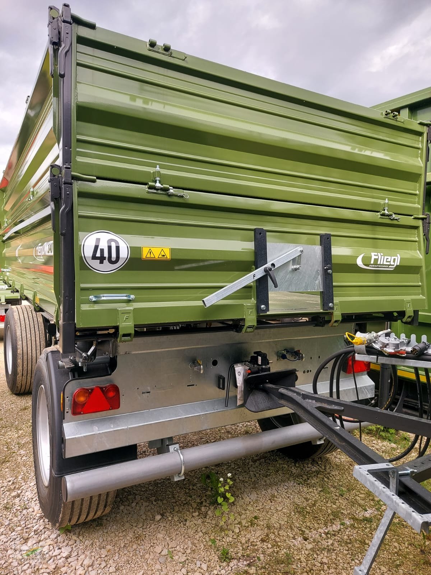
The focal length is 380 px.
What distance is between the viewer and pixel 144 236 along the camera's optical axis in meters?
2.05

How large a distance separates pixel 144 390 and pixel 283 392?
830 mm

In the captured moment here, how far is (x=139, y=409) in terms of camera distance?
2.26 meters

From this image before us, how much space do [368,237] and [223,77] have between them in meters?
1.53

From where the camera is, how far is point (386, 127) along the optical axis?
9.80ft

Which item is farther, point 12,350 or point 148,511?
point 12,350

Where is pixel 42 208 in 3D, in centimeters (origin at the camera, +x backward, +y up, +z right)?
(-272, 57, -125)

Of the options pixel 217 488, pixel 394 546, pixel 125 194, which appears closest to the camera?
pixel 125 194

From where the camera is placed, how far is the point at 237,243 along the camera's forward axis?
2320 millimetres

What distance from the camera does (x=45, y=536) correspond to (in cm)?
236

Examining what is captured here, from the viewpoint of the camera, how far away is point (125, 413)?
2.22m

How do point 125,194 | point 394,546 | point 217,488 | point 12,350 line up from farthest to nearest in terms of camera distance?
1. point 12,350
2. point 217,488
3. point 394,546
4. point 125,194

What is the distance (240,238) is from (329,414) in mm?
1129

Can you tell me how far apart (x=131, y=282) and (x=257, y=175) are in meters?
1.08

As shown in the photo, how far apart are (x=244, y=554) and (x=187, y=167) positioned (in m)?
2.33

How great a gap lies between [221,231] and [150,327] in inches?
28.9

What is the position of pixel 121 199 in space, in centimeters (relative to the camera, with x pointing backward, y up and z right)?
(-200, 47, -50)

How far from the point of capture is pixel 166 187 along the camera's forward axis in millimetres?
2072

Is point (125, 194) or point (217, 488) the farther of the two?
point (217, 488)

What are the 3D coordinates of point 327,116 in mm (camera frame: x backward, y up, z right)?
(-2713, 1232, 805)

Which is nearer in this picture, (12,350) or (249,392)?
(249,392)

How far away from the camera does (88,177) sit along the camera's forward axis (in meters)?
1.88

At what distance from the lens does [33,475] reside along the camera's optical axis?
3.06m
